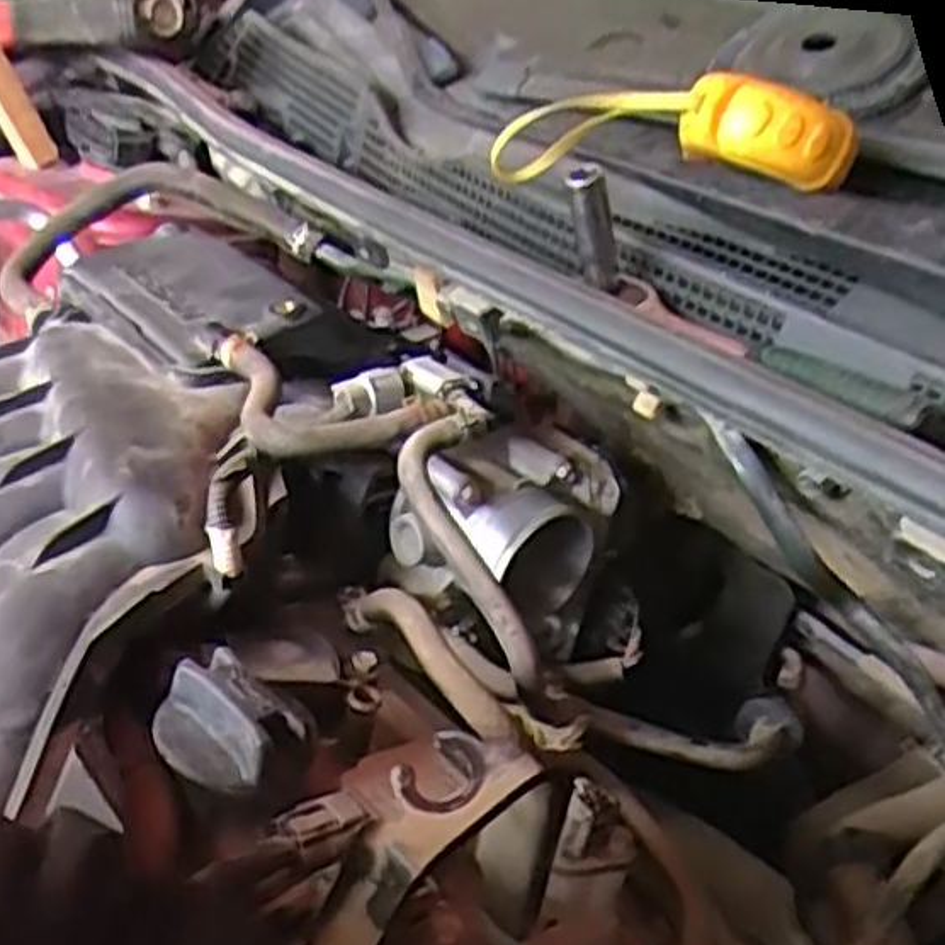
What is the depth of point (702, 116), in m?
0.433
